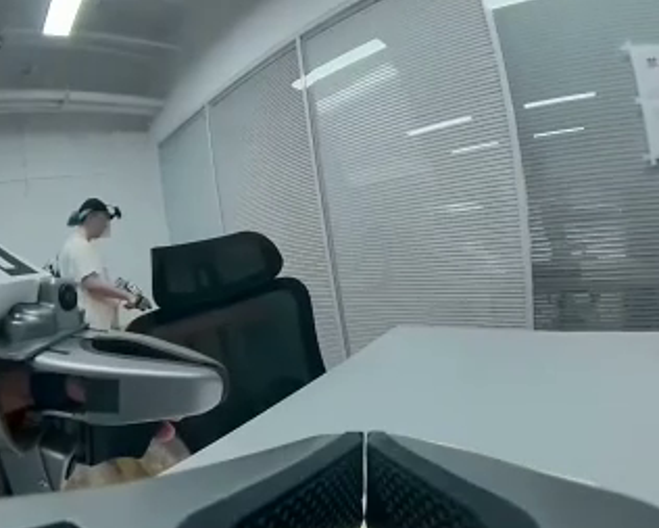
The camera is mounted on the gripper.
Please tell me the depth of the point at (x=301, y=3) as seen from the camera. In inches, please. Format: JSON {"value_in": 69.2}
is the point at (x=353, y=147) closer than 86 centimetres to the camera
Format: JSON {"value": false}
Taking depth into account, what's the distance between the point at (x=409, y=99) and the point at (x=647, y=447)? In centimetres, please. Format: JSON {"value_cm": 157.1}
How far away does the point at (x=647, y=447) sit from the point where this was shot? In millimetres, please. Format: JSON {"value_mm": 266}
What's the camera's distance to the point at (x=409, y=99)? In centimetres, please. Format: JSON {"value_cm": 142.3}
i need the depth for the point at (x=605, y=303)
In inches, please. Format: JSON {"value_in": 39.0}
